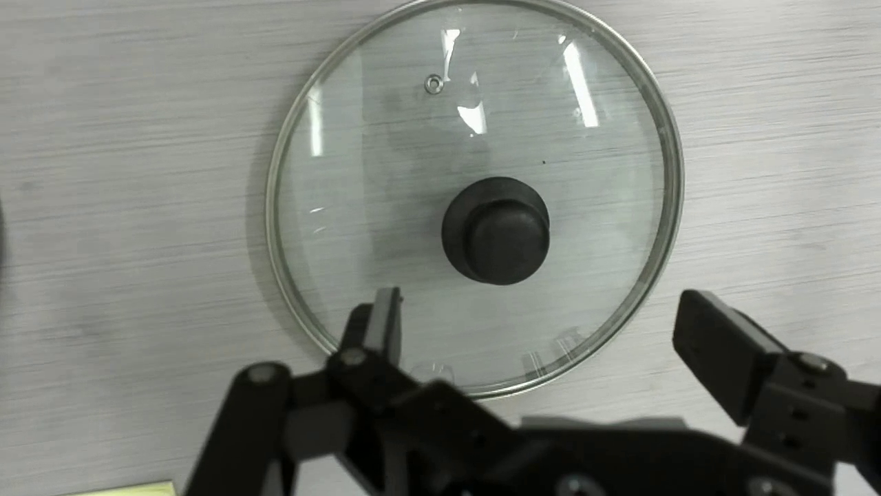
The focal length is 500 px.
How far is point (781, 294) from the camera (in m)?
0.362
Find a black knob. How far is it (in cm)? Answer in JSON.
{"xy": [497, 222], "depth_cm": 25.0}
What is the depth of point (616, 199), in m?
0.321
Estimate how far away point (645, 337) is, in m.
0.357
